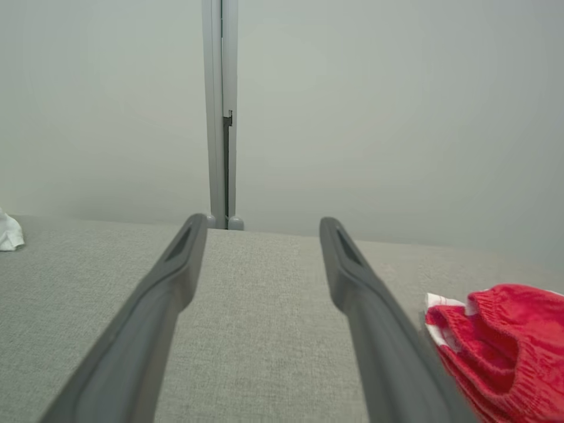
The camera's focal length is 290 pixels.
* **measured depth of pixel (551, 110) (cm):** 56.8
* **camera depth of pixel (296, 150) (cm):** 64.4
* **pixel (547, 331) distance to camera (cm):** 23.3
* **depth order pixel (403, 72) vs pixel (99, 272) - farther:** pixel (403, 72)
* **nearest pick (pixel (492, 225), pixel (360, 279)):** pixel (360, 279)
* **direct distance pixel (492, 225)–pixel (99, 272) (cm):** 78.8
